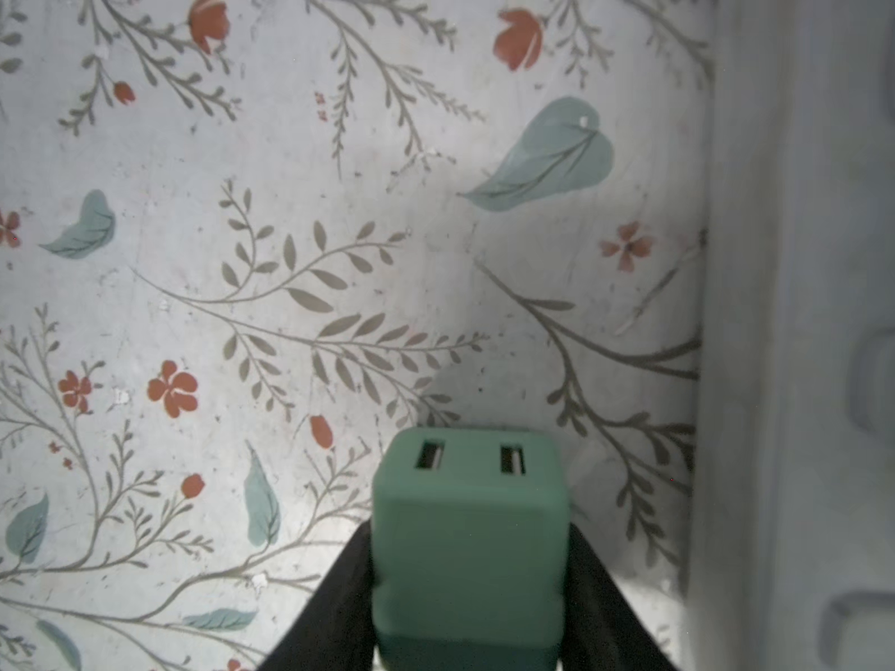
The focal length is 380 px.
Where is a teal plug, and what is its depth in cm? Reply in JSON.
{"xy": [469, 539], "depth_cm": 7.5}
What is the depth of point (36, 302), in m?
0.12
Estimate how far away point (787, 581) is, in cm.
6.5
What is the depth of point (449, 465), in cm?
8.2
